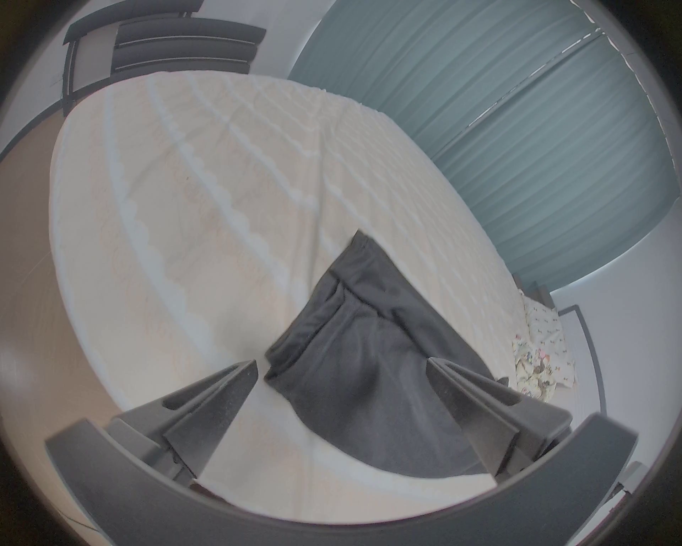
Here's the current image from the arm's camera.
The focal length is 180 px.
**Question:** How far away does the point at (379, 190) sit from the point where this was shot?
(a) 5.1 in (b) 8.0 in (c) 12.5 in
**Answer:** c

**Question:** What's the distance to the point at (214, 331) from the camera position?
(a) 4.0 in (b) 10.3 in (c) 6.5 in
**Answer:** a

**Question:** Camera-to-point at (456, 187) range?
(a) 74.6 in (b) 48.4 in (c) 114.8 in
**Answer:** b

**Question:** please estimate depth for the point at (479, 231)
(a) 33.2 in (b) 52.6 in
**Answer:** a

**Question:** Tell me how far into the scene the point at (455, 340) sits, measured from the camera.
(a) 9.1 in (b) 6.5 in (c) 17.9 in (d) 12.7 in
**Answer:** a

